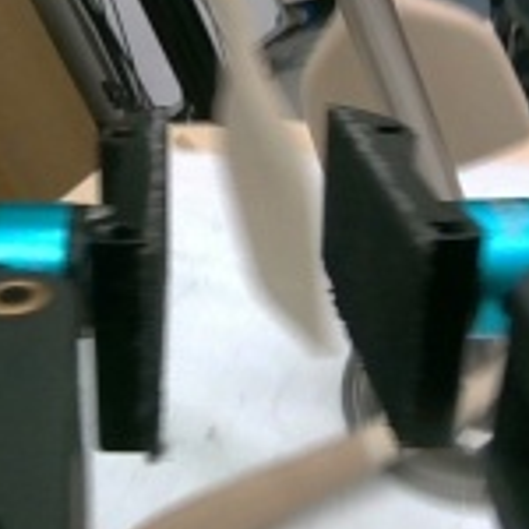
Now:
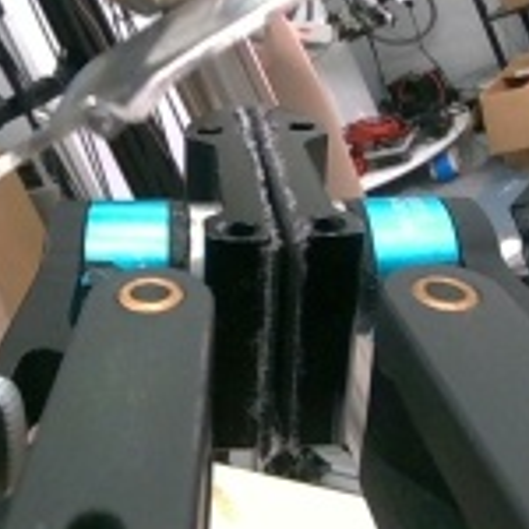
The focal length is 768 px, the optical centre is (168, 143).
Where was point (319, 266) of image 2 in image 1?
on the gripper
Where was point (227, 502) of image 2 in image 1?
[189, 138]
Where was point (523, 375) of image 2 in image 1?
on the gripper
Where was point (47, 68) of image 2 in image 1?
out of view
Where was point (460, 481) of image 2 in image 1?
on the gripper
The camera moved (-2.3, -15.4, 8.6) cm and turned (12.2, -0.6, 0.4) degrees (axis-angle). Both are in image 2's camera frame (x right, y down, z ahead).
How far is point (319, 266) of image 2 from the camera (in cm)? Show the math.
In image 1: it moves with the camera, so can't triangulate
Depth ≈ 8.3 cm
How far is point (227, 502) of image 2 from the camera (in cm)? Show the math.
In image 1: (189, 138)
Lens distortion: small
Without the rotation = (189, 138) rotated by (-12.2, 0.6, -0.4) degrees = (198, 304)
Parallax in y = 304 − 502 = -198 px
Pixels from centre = 304 − 143 = 161 px
Depth = (focal length × move down − pixels from centre × move ahead) ÷ parallax = (768 × (-15.4) − 161 × 8.6) ÷ (-198) = (-11827.2 − 1384.6) ÷ (-198) = -13211.8 ÷ (-198) = 66.7 cm
